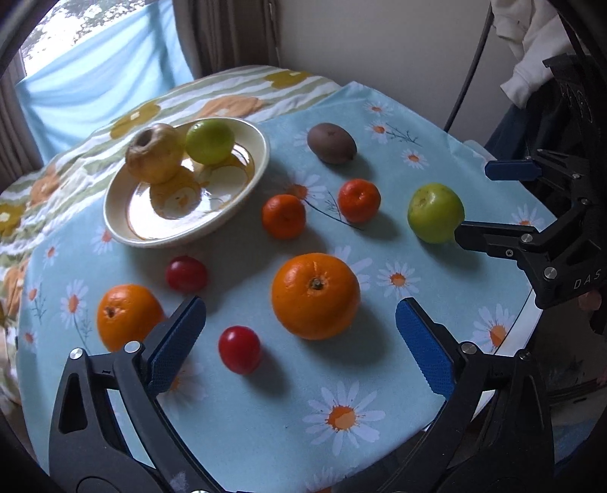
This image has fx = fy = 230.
is the big orange @ (316, 296) narrow enough for a gripper opening of 0.1 m? Reply YES or NO. -> YES
In the image, is the green apple up or down from the big orange @ (316, 296)? -> up
In this image, would the big orange @ (316, 296) be right or left of the green apple? -> left
